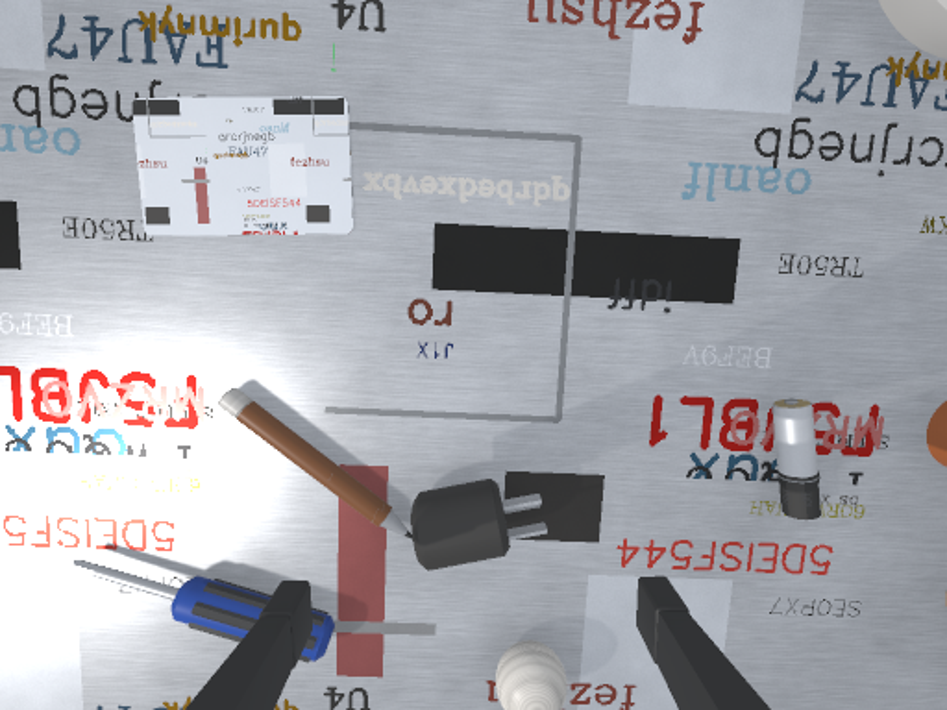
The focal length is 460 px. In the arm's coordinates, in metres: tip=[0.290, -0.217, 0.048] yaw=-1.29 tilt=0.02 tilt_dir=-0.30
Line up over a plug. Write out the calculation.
Plug: pixel (467, 524)
Going straight down, the gripper lands at: (472, 549)
Gap right in the picture ~ -0.002 m
Gap up in the picture ~ 0.009 m
Picture right, in the arm's axes = (cos(yaw), sin(yaw)) = (cos(-1.29), sin(-1.29)) = (0.277, -0.961)
Picture up, in the arm's axes = (-sin(yaw), cos(yaw)) = (0.961, 0.277)
Move = gap right * picture right + gap up * picture up = -0.002 * (0.277, -0.961) + 0.009 * (0.961, 0.277) = (0.008, 0.004) m
New position = tip + move = (0.290, -0.217) + (0.008, 0.004) = (0.298, -0.213) m
Length of the move = sqrt(0.008**2 + 0.004**2) = 0.009 m
Lined up before moving (within 0.02 m)? 0.009 < 0.02, so yes
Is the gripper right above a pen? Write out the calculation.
Pen: pixel (311, 461)
Going straight down, the gripper lands at: (472, 549)
Gap right in the picture ~ -0.067 m
Gap up in the picture ~ 0.027 m
Picture right, in the arm's axes = (cos(yaw), sin(yaw)) = (cos(-1.29), sin(-1.29)) = (0.277, -0.961)
Picture up, in the arm's axes = (-sin(yaw), cos(yaw)) = (0.961, 0.277)
Move = gap right * picture right + gap up * picture up = -0.067 * (0.277, -0.961) + 0.027 * (0.961, 0.277) = (0.007, 0.072) m
New position = tip + move = (0.290, -0.217) + (0.007, 0.072) = (0.297, -0.145) m
Length of the move = sqrt(0.007**2 + 0.072**2) = 0.072 m
Lined up (within 0.02 m)? 0.072 >= 0.02, so no
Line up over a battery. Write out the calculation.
Battery: pixel (796, 459)
Going straight down, the gripper lands at: (472, 549)
Gap right in the picture ~ 0.137 m
Gap up in the picture ~ 0.025 m
Picture right, in the arm's axes = (cos(yaw), sin(yaw)) = (cos(-1.29), sin(-1.29)) = (0.277, -0.961)
Picture up, in the arm's axes = (-sin(yaw), cos(yaw)) = (0.961, 0.277)
Move = gap right * picture right + gap up * picture up = 0.137 * (0.277, -0.961) + 0.025 * (0.961, 0.277) = (0.062, -0.125) m
New position = tip + move = (0.290, -0.217) + (0.062, -0.125) = (0.352, -0.342) m
Length of the move = sqrt(0.062**2 + (-0.125)**2) = 0.140 m
Lined up before moving (within 0.02 m)? 0.140 >= 0.02, so no
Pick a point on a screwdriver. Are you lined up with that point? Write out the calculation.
Screwdriver: pixel (215, 605)
Going straight down, the gripper lands at: (472, 549)
Gap right in the picture ~ -0.108 m
Gap up in the picture ~ -0.033 m
Picture right, in the arm's axes = (cos(yaw), sin(yaw)) = (cos(-1.29), sin(-1.29)) = (0.277, -0.961)
Picture up, in the arm's axes = (-sin(yaw), cos(yaw)) = (0.961, 0.277)
Move = gap right * picture right + gap up * picture up = -0.108 * (0.277, -0.961) + (-0.033) * (0.961, 0.277) = (-0.062, 0.095) m
New position = tip + move = (0.290, -0.217) + (-0.062, 0.095) = (0.228, -0.122) m
Length of the move = sqrt((-0.062)**2 + 0.095**2) = 0.113 m
Lined up (within 0.02 m)? 0.113 >= 0.02, so no
